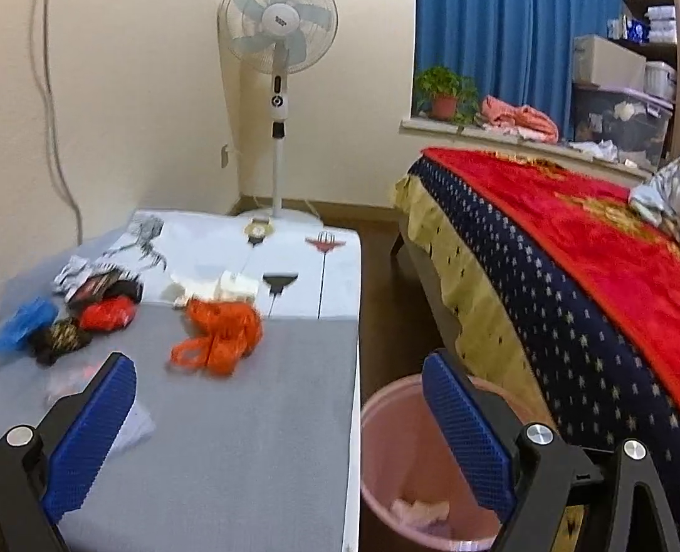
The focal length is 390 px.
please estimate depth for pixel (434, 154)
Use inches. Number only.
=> 45.9
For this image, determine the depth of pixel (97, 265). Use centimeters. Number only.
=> 55.9
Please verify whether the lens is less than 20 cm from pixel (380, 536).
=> nope
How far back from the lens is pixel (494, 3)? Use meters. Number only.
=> 1.858
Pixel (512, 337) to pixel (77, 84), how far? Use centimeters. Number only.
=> 78.4
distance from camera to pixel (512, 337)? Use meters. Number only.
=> 0.514
